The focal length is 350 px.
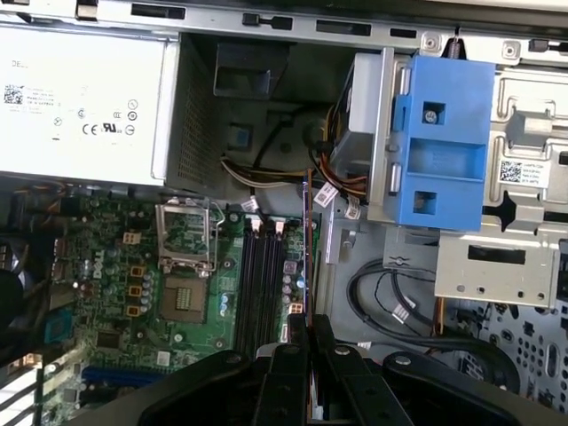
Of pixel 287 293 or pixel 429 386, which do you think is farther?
pixel 287 293

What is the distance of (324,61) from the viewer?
0.204 meters

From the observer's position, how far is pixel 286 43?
18.0cm

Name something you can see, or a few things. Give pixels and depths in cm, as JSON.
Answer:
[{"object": "blue bracket", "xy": [444, 142], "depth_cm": 16.8}, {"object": "bare processor socket", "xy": [187, 256], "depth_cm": 31.9}]

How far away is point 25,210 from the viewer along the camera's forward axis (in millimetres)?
270

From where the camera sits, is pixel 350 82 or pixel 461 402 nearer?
pixel 461 402

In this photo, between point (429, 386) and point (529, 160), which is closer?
point (429, 386)

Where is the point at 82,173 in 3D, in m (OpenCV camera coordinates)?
(-0.107, -0.023, 0.184)

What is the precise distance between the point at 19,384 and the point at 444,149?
0.381 metres

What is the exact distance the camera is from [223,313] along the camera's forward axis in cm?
32.3

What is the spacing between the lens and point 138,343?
32.5 centimetres

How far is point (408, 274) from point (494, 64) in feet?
0.665

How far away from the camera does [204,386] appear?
9.3 cm

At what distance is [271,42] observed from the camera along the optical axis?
0.588 feet

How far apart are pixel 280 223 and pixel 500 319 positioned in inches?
7.69

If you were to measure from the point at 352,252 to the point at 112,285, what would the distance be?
0.227 m

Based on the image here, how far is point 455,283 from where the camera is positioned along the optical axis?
175 millimetres

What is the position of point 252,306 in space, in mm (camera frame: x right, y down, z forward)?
(-29, 81, 317)
